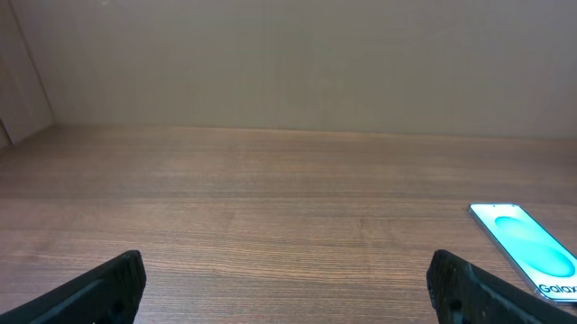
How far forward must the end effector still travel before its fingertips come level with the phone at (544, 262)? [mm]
That'd be 164mm.

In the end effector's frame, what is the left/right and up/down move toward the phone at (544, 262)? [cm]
The gripper should go 27.6cm right and 16.2cm down.

